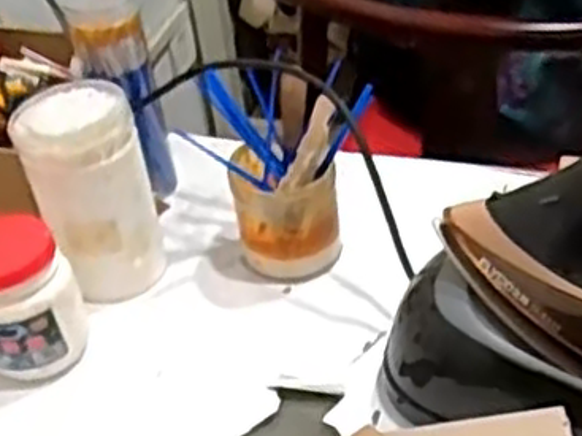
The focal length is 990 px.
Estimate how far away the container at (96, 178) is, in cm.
76.0
